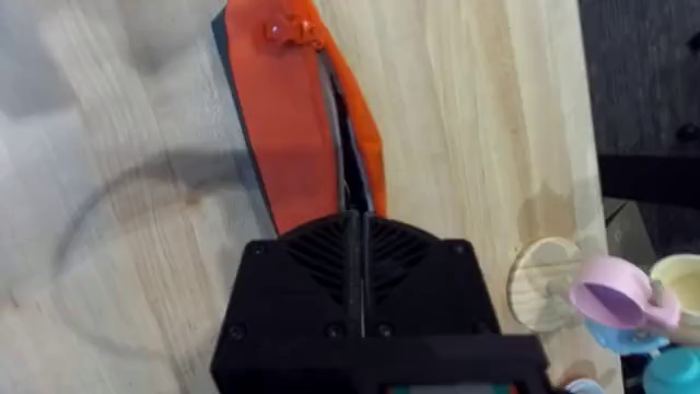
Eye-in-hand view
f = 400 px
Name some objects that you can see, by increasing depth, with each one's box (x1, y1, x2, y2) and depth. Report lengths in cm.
1. pink plastic cup: [570, 256, 680, 329]; 31.5 cm
2. blue cup: [585, 318, 669, 356]; 35.5 cm
3. round wooden coaster: [508, 237, 582, 333]; 41.0 cm

